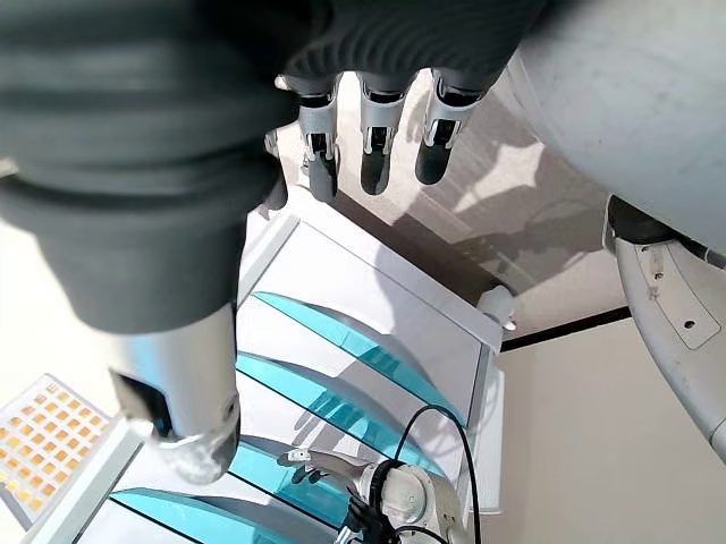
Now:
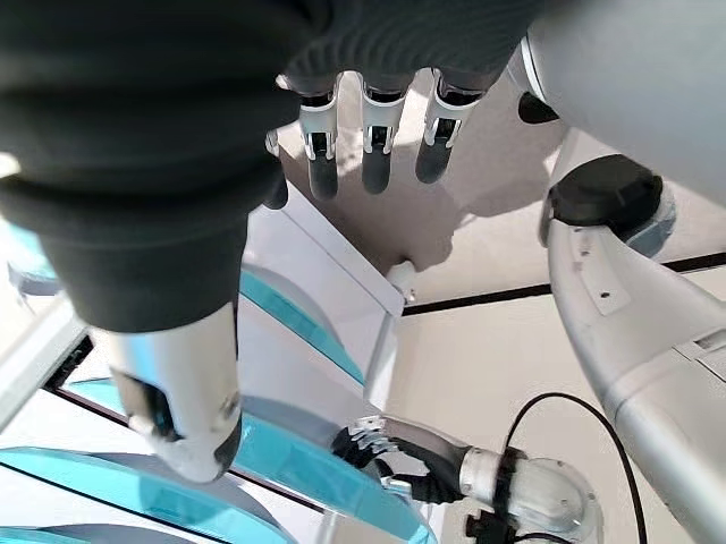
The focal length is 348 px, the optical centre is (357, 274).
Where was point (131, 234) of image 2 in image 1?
on the gripper
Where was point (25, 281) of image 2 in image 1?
hidden
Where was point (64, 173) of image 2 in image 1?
on the gripper
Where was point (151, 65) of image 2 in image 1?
on the gripper
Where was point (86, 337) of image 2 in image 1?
hidden
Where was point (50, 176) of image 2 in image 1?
on the gripper
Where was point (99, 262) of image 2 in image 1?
on the gripper
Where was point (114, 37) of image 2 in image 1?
on the gripper
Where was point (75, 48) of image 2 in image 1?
on the gripper
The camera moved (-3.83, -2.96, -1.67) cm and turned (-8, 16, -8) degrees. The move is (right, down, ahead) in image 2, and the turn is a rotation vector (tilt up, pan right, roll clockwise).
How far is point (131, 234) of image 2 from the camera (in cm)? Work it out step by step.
Match in image 1: it moves with the camera, so can't triangulate
Depth by eye ≈ 4.9 cm
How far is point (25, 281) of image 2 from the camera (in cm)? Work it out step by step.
Match in image 1: hidden, so can't triangulate
Depth by eye ≈ 52.7 cm
